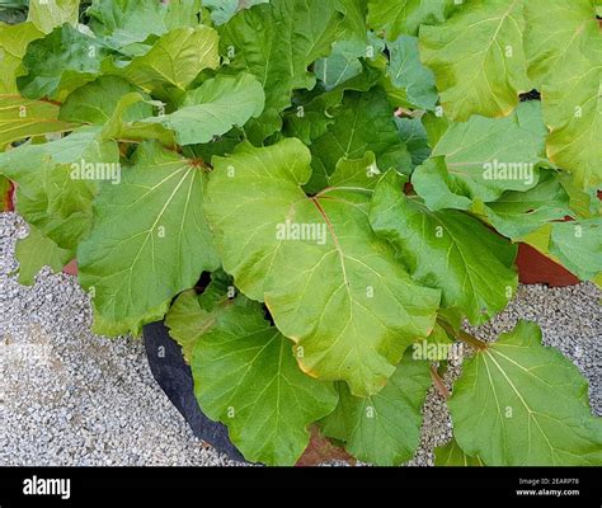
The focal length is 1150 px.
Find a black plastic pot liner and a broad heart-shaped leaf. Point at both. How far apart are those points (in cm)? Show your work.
Black plastic pot liner: at (183, 387), depth ≈ 193.3 cm
Broad heart-shaped leaf: at (316, 266), depth ≈ 148.6 cm
Difference across the image ≈ 30.4 cm
Depth difference = 193.3 - 148.6 = 44.7 cm
Total distance = √(difference across the image² + depth difference²) = √(30.4² + 44.7²) = 54.1 cm
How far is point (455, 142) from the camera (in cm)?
168.5
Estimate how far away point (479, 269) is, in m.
1.538
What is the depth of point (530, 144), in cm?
165.5
